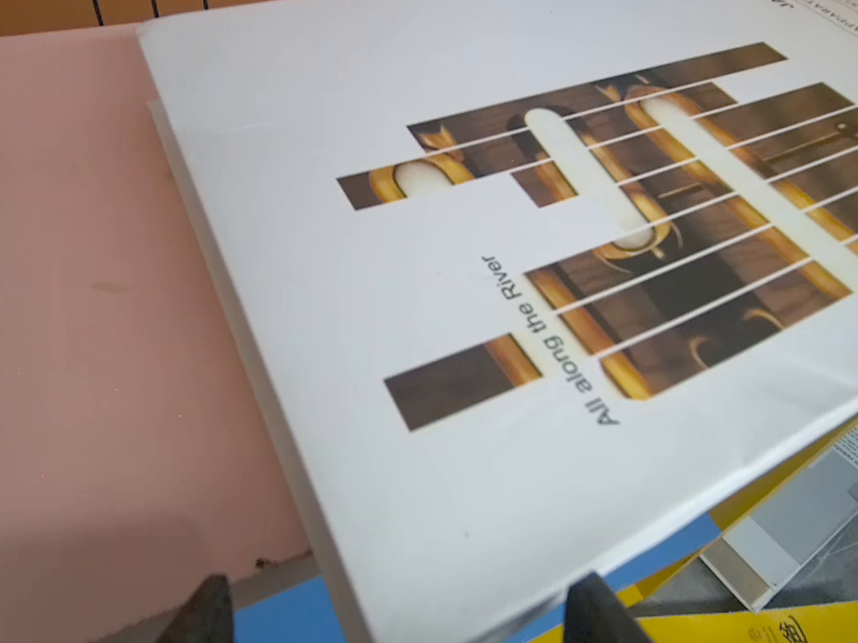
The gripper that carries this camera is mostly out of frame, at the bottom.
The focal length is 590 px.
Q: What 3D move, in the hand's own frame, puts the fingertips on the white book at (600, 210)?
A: 4.8 cm to the right, 3.8 cm up and 6.7 cm forward
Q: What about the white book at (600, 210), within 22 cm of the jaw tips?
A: yes
